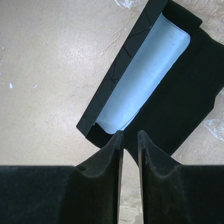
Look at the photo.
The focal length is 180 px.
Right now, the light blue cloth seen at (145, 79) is 8.2 centimetres from the gripper tips.
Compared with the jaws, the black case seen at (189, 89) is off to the right.
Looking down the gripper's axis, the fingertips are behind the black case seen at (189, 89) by 6.1 centimetres.
